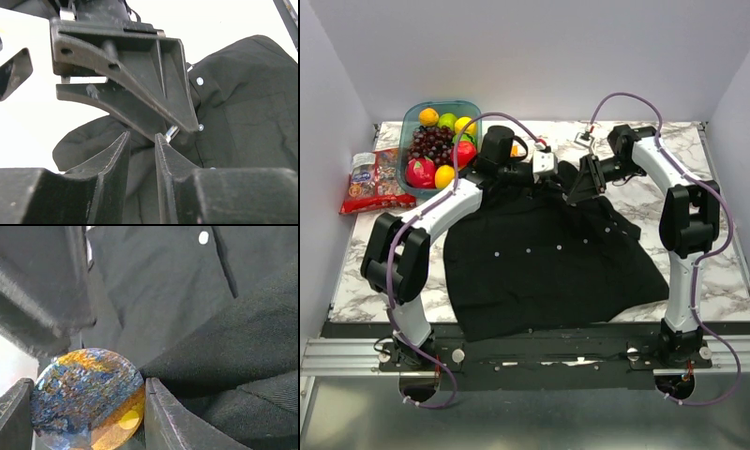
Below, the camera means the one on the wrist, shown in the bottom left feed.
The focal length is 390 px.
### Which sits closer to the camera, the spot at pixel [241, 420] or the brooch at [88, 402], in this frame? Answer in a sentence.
When the spot at pixel [241, 420] and the brooch at [88, 402] are compared by distance to the camera, the closer is the brooch at [88, 402].

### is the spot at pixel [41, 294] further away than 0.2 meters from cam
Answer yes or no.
No

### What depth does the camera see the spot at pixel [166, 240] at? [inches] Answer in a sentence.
The range from the camera to the spot at pixel [166, 240] is 16.0 inches.

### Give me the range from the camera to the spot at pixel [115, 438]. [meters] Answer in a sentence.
Seen from the camera, the spot at pixel [115, 438] lies at a depth of 0.144 meters.

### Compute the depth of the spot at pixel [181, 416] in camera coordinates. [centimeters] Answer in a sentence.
The spot at pixel [181, 416] lies at roughly 10.5 centimeters from the camera.

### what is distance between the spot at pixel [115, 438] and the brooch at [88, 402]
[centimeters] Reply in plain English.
Straight-line distance, the spot at pixel [115, 438] to the brooch at [88, 402]: 1.9 centimeters.

